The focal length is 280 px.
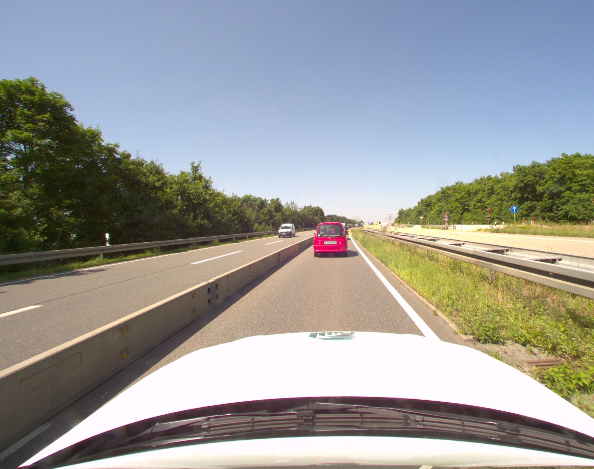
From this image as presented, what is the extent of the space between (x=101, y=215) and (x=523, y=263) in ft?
64.7

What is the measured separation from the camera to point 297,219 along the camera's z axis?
77409 mm

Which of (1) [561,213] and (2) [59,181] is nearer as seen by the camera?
(2) [59,181]

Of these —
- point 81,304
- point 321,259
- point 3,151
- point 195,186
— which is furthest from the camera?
point 195,186

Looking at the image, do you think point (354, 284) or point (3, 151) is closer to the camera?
point (354, 284)

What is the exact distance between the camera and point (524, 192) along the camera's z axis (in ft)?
126

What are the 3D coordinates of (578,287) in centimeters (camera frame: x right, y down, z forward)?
(312, 58, 282)

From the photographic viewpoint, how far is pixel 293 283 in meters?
7.66

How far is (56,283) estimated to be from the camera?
9.03 m

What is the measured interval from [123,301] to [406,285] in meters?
6.12

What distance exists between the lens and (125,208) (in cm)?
1942

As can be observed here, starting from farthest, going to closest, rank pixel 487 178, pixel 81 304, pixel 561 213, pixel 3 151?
1. pixel 487 178
2. pixel 561 213
3. pixel 3 151
4. pixel 81 304

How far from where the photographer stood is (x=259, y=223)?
5372 cm

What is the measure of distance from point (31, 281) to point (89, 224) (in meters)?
9.00

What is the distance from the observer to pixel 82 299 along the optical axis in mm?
6675

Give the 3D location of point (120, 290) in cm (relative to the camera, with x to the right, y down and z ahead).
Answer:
(-425, 133, 754)

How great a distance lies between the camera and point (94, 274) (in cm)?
1046

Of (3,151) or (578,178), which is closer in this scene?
(3,151)

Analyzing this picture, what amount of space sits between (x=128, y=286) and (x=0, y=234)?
7.48 m

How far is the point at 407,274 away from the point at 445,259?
2.16m

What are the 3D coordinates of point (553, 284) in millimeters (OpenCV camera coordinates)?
(3183, 622, 3190)

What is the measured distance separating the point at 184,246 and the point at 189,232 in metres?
1.20

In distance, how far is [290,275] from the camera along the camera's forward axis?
8674 mm
